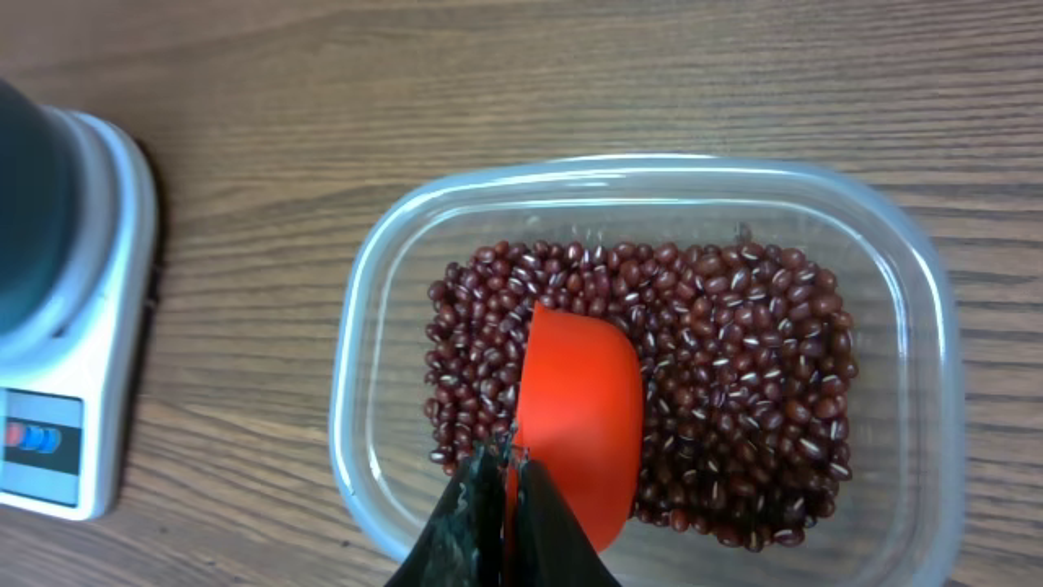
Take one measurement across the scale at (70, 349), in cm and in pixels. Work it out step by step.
Physical span ≈ 21.3 cm
Edges: (42, 513), (106, 122)
Apparent span = √((106 - 42)² + (513 - 122)²) = 396 px
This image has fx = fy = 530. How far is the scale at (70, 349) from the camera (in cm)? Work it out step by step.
Depth = focal length · physical span / apparent span = 530 · 21.3 / 396 = 28.5 cm
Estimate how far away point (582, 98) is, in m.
0.231
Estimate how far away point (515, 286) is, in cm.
19.1
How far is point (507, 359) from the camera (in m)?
0.190
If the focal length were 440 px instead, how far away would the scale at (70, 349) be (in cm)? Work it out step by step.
Depth = focal length · physical span / apparent span = 440 · 21.3 / 396 = 23.7 cm
